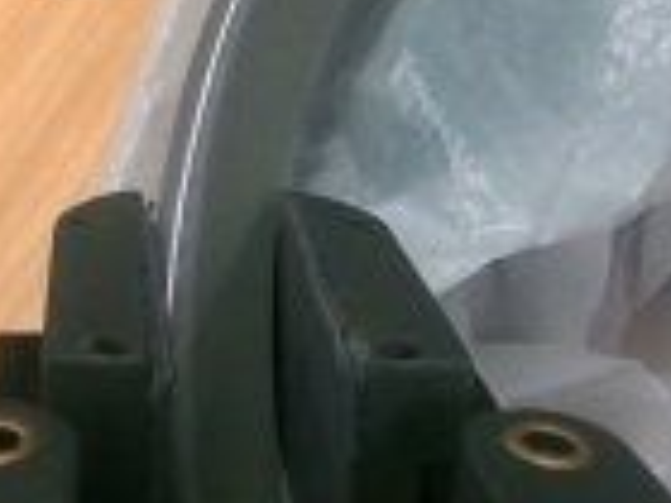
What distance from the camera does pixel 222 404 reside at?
91mm

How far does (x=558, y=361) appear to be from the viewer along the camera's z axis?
0.667 feet

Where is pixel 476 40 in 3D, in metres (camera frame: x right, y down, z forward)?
(0.015, -0.023, 0.119)

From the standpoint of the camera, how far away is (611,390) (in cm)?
20.5

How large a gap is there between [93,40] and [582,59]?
37.5cm

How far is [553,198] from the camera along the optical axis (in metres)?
0.113

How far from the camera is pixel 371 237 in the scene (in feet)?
0.310

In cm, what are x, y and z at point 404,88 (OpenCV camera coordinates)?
(0.7, -1.7, 11.2)

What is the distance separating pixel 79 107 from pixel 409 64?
35.8cm

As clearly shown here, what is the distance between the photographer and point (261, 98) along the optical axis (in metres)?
0.100

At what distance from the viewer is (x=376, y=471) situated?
0.257ft

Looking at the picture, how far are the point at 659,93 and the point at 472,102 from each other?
0.073 ft

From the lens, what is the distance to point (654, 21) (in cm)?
12.6

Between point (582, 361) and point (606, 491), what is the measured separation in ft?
0.448

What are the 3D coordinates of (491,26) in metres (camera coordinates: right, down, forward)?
(0.016, -0.025, 0.121)

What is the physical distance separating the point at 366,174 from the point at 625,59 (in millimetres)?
36

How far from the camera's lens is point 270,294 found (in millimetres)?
96
